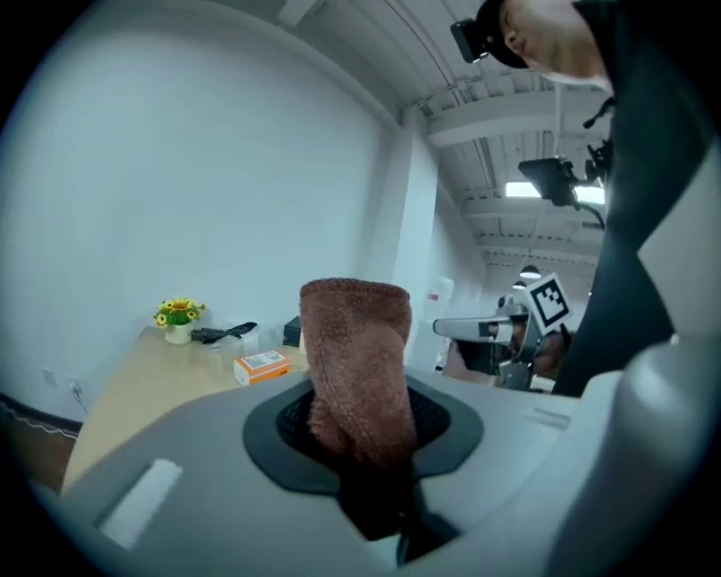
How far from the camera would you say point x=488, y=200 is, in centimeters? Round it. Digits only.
224
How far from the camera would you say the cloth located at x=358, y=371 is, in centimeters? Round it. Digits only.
8
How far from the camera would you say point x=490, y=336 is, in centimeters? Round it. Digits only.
18
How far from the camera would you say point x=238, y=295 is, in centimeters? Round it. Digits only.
73
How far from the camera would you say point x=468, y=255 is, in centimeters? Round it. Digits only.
321
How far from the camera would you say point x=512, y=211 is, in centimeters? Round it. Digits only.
200
